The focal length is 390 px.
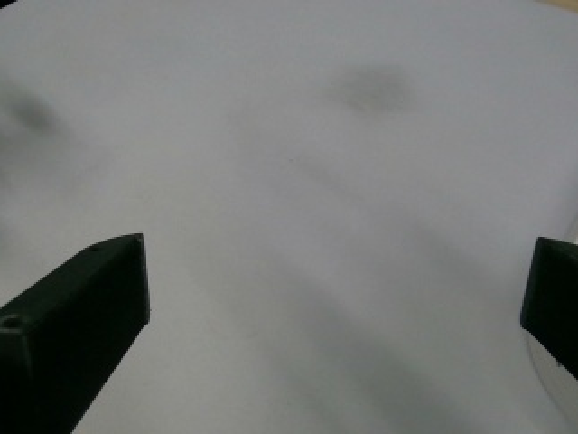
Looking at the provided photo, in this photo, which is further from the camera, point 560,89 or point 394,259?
point 560,89

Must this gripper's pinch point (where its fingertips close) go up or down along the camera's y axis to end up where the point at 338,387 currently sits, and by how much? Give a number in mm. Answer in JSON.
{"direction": "down", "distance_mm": 76}

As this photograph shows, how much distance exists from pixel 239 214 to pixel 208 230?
0.071ft

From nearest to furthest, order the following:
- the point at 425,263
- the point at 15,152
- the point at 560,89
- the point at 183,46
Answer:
the point at 425,263
the point at 560,89
the point at 15,152
the point at 183,46

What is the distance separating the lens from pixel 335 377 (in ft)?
0.627

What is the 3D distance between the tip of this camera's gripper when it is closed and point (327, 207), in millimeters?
133

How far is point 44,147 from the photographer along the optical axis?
31.2 cm

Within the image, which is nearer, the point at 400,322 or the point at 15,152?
the point at 400,322

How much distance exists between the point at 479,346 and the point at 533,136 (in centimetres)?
14.6

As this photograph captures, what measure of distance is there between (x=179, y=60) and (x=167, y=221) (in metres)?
0.170

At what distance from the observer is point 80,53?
1.243 feet

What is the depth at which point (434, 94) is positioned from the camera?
0.282 meters

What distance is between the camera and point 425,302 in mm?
204

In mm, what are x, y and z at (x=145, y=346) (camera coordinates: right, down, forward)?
(-78, 70, 214)

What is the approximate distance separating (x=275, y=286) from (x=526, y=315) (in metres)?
0.145

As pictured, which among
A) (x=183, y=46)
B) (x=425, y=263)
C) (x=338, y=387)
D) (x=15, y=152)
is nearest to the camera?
(x=338, y=387)

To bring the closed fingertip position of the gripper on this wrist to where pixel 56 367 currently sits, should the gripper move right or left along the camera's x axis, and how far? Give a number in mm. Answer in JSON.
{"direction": "left", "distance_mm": 48}

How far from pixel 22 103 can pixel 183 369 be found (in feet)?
0.957

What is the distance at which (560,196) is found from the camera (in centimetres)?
22.5

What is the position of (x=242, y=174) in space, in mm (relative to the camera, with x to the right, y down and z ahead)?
(-31, -29, 268)

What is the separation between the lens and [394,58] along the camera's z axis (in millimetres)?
309

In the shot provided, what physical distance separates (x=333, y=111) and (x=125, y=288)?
0.768 feet

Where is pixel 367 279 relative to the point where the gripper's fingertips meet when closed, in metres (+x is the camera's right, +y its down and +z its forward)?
(0.033, 0.028, 0.103)

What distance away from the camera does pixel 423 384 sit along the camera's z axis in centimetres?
18.3

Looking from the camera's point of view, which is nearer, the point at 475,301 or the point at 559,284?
the point at 559,284

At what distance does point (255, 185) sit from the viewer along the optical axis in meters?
0.261

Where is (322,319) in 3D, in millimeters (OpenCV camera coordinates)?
(18, 54, 207)
